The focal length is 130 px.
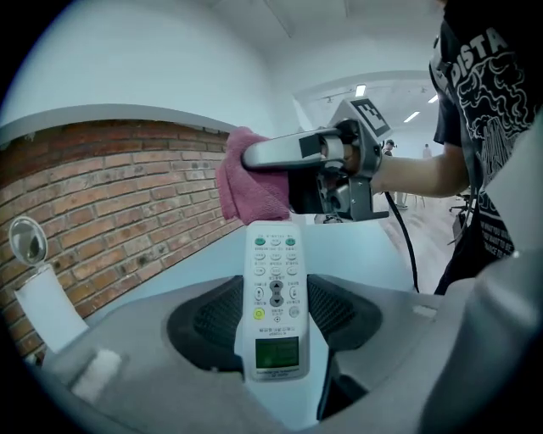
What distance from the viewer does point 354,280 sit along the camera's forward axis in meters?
0.239

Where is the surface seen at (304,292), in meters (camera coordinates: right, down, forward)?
(0.022, 0.057, 0.081)

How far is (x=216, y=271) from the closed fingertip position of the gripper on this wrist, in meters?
0.375

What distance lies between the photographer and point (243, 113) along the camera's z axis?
76.4 centimetres

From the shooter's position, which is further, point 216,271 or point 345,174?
point 216,271

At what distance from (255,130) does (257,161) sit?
976 mm

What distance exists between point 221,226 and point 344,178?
28.23 inches

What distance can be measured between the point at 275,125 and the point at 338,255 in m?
1.367

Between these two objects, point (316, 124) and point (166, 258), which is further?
point (316, 124)

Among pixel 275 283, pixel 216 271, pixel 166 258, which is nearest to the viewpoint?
pixel 275 283

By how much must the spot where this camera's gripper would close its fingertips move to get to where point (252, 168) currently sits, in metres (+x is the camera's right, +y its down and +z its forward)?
(-0.027, -0.095, 0.006)

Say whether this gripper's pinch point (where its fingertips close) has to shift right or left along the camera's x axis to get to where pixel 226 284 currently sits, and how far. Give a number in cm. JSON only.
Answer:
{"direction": "left", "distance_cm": 3.7}

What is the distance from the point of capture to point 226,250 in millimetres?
545

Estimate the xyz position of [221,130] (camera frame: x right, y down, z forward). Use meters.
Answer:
(-0.324, -0.523, 0.696)

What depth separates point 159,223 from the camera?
0.439 metres

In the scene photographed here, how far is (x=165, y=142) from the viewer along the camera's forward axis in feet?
1.506

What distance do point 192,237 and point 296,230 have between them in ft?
2.079

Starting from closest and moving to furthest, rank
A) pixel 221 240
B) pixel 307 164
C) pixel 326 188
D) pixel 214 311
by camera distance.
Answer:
1. pixel 214 311
2. pixel 307 164
3. pixel 326 188
4. pixel 221 240

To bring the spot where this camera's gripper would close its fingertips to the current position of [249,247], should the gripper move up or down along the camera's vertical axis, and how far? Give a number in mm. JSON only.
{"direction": "up", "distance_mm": 27}

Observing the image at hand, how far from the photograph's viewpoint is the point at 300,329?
0.069 m

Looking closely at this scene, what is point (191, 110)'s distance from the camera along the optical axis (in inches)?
17.30

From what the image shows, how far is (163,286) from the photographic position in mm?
322

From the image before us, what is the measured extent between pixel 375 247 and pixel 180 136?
0.959 metres

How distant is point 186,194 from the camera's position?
55.6cm

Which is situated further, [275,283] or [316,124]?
[316,124]

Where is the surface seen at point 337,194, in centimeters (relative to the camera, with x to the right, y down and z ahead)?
(6.9, -2.0, 12.9)

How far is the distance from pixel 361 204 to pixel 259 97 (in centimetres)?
139.5
